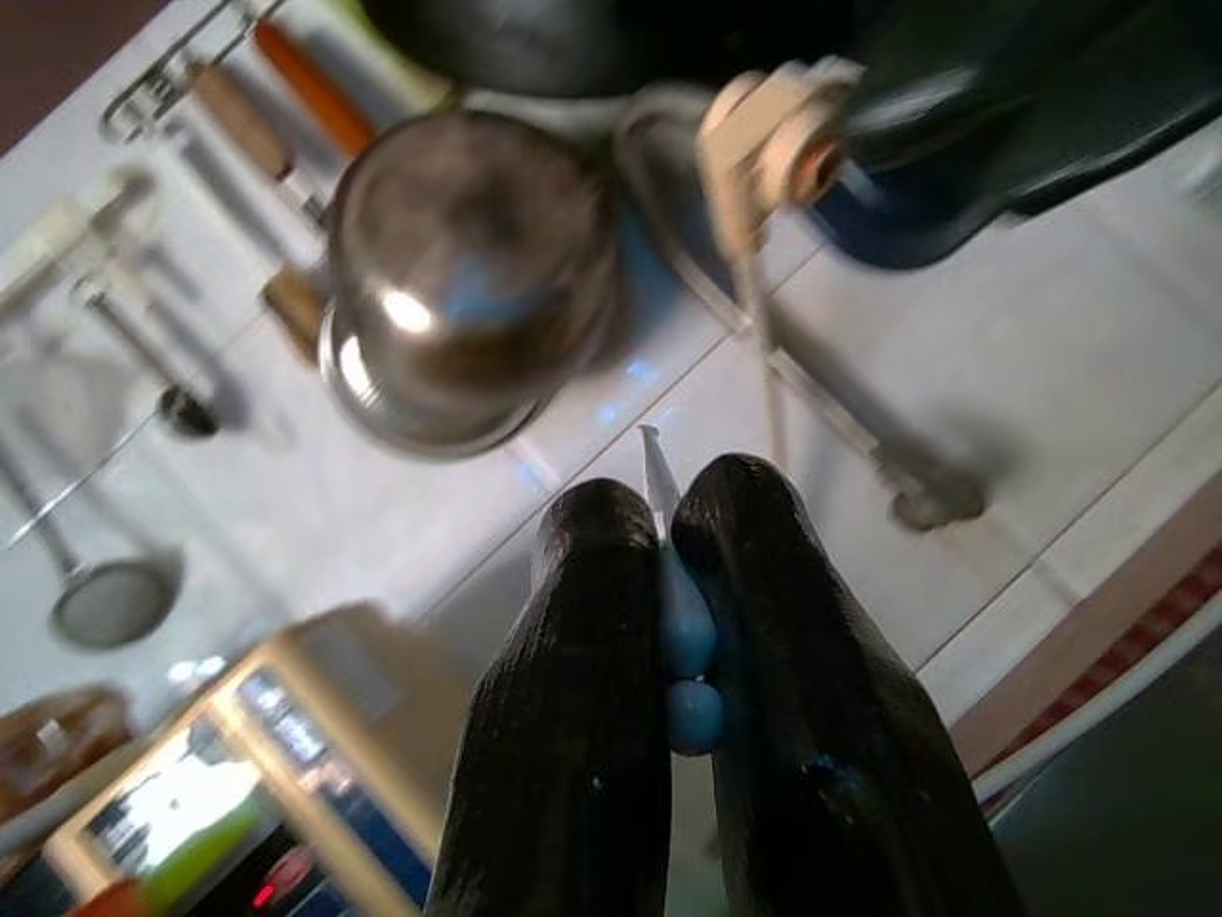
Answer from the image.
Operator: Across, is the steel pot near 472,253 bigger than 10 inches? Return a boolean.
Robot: false
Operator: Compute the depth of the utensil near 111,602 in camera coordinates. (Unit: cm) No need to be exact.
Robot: Around 51 centimetres.
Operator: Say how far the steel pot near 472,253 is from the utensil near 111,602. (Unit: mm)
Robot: Best guess: 346 millimetres.
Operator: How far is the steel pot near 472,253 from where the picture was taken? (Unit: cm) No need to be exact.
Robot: Looks like 42 centimetres.
